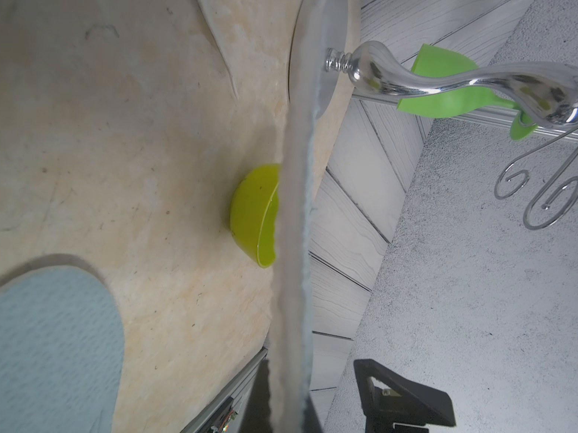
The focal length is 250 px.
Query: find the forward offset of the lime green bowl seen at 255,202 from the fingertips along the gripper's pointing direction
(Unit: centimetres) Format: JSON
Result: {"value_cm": 14.7}
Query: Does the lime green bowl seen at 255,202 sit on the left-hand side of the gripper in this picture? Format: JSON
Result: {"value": true}
